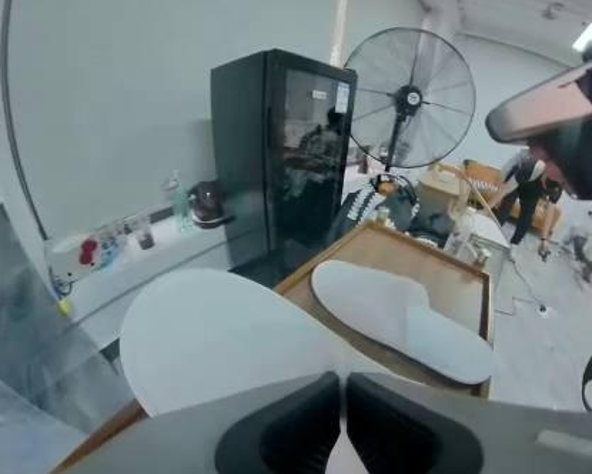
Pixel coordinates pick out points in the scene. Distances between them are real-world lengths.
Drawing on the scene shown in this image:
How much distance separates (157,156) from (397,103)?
1.237m

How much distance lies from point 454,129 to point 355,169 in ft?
3.960

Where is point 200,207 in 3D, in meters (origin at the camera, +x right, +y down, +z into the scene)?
(-0.471, -0.149, 1.061)

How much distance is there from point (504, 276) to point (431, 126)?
1.590 metres

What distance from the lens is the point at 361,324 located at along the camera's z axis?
248 millimetres

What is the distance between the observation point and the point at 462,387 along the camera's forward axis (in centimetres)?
16.1

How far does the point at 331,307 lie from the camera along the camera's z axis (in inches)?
10.66

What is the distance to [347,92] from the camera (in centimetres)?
71.6

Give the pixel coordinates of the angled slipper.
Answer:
(221, 336)

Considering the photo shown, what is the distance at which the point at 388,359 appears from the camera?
0.212 meters

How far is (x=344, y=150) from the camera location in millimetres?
857

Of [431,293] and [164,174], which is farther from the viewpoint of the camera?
[164,174]

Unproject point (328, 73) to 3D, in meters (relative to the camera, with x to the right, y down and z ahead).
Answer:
(0.084, -0.537, 0.626)

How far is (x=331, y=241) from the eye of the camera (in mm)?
780

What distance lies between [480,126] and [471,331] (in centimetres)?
376.7

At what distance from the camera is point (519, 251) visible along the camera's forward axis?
1703 mm

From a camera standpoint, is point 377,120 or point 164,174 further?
point 377,120

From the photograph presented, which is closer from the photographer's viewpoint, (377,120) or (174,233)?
(174,233)
